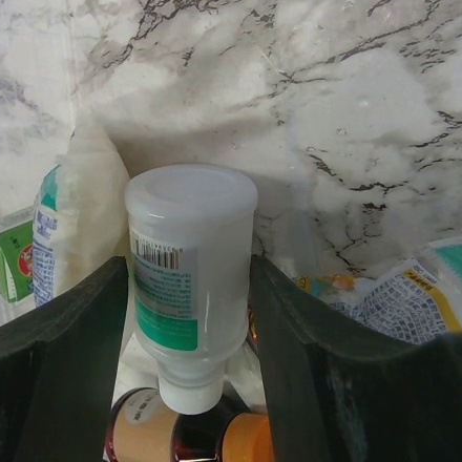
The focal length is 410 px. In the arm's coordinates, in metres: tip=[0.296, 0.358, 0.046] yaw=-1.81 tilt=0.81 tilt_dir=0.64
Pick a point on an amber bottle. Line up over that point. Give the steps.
Amber bottle: at (144, 420)
Where the gripper would land: (187, 266)
Offset right in the picture ≈ -0.031 m
Offset up in the picture ≈ -0.097 m
Picture right, in the arm's axes = (cos(yaw), sin(yaw)) = (cos(-1.81), sin(-1.81)) = (-0.237, -0.972)
Picture up, in the arm's axes = (-sin(yaw), cos(yaw)) = (0.972, -0.237)
Move = offset right · picture right + offset up · picture up = -0.031 · (-0.237, -0.972) + (-0.097) · (0.972, -0.237) = (-0.087, 0.053) m
New position = tip + move = (0.296, 0.358) + (-0.087, 0.053) = (0.209, 0.411) m
Distance to move = √((-0.087)² + 0.053²) = 0.102 m
Lined up to begin with (within 0.02 m)? 0.102 ≥ 0.02, so no
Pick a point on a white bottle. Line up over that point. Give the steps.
White bottle: at (189, 205)
Where the gripper would land: (187, 266)
Offset right in the picture ≈ 0.007 m
Offset up in the picture ≈ 0.027 m
Picture right, in the arm's axes = (cos(yaw), sin(yaw)) = (cos(-1.81), sin(-1.81)) = (-0.237, -0.972)
Picture up, in the arm's axes = (-sin(yaw), cos(yaw)) = (0.972, -0.237)
Move = offset right · picture right + offset up · picture up = 0.007 · (-0.237, -0.972) + 0.027 · (0.972, -0.237) = (0.025, -0.013) m
New position = tip + move = (0.296, 0.358) + (0.025, -0.013) = (0.321, 0.345) m
Distance to move = √(0.025² + (-0.013)²) = 0.028 m
Lined up to begin with (within 0.02 m)? 0.028 ≥ 0.02, so no
